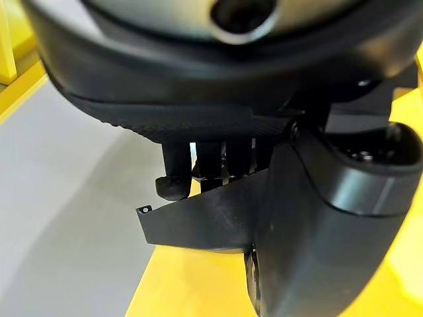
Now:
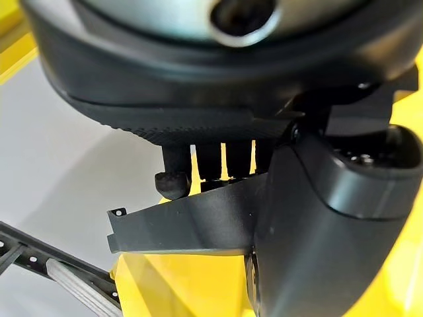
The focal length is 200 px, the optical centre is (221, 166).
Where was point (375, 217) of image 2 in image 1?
on the gripper
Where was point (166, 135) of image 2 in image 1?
on the gripper
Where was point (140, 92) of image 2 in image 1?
on the gripper
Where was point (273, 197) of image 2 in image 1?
on the gripper
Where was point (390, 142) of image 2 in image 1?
on the gripper
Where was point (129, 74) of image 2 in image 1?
on the gripper
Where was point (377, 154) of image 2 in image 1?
on the gripper
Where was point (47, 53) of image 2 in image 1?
on the gripper
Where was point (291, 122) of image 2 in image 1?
on the gripper
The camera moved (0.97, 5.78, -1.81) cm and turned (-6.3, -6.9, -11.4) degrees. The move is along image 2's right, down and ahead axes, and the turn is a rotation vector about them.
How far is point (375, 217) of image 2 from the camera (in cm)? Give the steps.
Same point in image 1: it moves with the camera, so can't triangulate
Estimated depth ~ 5.0 cm
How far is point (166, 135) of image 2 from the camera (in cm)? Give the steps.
Same point in image 1: it moves with the camera, so can't triangulate
Estimated depth ~ 9.2 cm
